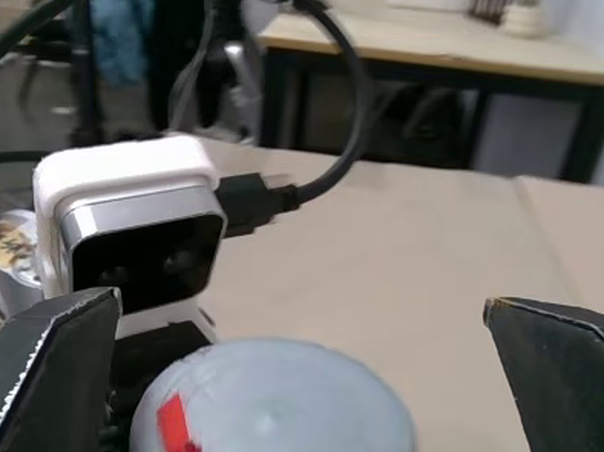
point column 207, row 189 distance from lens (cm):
15.5
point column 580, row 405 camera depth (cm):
7.9
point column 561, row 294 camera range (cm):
48.9
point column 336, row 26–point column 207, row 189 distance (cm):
9.0
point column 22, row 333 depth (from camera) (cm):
7.2
